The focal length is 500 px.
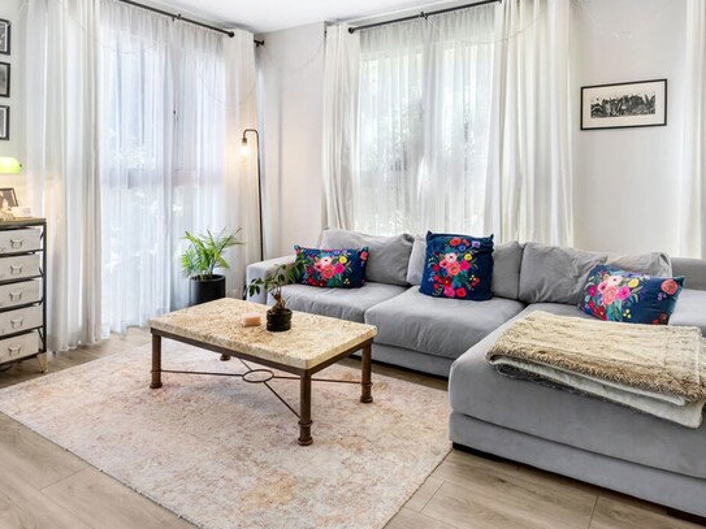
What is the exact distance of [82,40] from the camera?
3.49 meters

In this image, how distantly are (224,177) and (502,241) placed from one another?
8.58ft

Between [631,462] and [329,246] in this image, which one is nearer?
[631,462]

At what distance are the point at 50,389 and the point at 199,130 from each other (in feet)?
8.16

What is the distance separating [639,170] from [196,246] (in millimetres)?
3439

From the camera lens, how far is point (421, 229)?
13.6 feet

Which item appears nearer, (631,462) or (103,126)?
(631,462)

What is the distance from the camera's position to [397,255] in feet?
12.8

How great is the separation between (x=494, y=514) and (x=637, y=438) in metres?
0.59

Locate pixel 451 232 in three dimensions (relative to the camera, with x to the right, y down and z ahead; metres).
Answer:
(0.80, -0.26, 4.00)

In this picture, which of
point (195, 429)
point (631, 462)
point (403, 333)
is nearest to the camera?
point (631, 462)

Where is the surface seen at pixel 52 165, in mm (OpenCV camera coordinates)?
(-2004, -660, 3393)

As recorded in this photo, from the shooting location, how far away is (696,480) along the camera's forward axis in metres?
1.70

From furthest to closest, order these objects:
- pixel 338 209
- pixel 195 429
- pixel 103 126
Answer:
pixel 338 209, pixel 103 126, pixel 195 429

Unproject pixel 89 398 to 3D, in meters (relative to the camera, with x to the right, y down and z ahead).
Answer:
(-1.46, 0.74, 2.81)

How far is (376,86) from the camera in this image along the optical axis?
432 centimetres

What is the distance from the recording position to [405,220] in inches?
167

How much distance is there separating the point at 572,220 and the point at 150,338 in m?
3.28

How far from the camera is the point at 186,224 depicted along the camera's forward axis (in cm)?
444

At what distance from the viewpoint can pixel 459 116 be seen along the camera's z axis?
3.89 meters

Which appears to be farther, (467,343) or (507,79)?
(507,79)

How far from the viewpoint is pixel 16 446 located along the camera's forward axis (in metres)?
2.31

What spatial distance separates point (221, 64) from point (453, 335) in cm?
335
